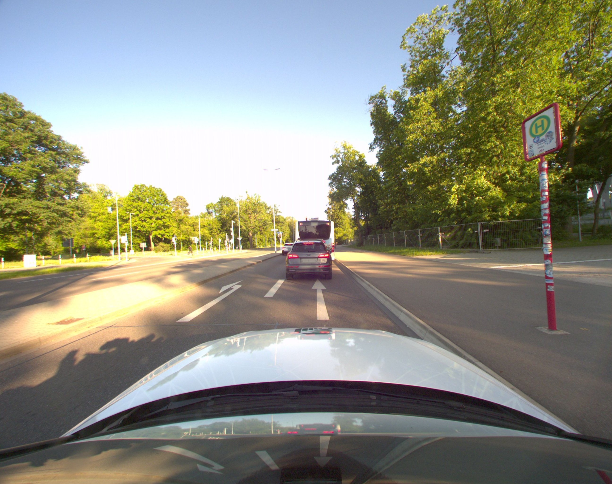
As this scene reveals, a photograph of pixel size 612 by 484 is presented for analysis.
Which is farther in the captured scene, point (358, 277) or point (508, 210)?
point (508, 210)

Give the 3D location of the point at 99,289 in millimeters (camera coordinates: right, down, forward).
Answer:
(-7362, 1677, 8000)

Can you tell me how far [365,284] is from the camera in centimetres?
771

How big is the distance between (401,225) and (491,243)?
966 centimetres

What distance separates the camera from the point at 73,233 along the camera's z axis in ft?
95.2

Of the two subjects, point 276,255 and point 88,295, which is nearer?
point 88,295

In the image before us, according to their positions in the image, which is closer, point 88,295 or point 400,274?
point 88,295

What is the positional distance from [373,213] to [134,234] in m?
71.7

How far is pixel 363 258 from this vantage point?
53.5ft

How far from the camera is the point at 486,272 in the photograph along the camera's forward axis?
7.72 meters

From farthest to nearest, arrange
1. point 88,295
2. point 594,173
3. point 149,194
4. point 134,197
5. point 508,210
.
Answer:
point 149,194 → point 134,197 → point 594,173 → point 508,210 → point 88,295

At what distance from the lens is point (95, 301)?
5.63 m

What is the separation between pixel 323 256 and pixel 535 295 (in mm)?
5909

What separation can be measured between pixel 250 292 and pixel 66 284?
27.8 ft

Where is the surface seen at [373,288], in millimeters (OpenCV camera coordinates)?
(1848, 1377, 6681)

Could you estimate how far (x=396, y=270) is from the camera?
967cm

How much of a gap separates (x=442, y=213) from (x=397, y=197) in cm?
1053

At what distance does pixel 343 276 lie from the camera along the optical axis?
9.99 metres

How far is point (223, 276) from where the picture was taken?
10496mm

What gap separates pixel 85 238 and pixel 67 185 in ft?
192

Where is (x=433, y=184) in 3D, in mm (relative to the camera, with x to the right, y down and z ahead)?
(11166, -4960, 20684)

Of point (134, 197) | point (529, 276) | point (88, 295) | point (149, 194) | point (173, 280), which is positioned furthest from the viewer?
point (149, 194)

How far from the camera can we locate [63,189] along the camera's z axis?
28149 mm
